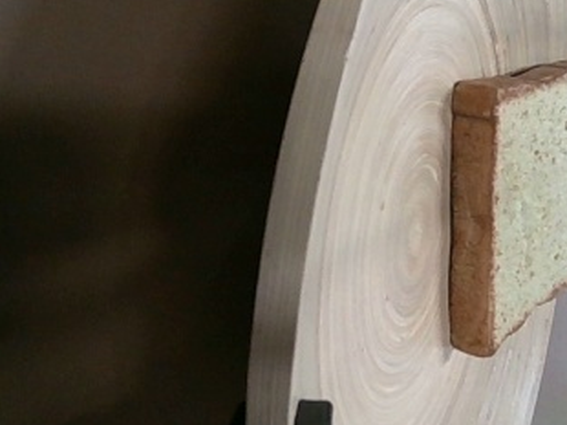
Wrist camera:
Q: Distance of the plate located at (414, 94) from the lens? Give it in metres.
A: 0.230 metres
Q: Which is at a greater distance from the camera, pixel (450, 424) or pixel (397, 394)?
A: pixel (450, 424)
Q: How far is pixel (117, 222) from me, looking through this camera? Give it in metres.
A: 0.169 metres
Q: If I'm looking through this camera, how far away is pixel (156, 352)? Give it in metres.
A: 0.182 metres
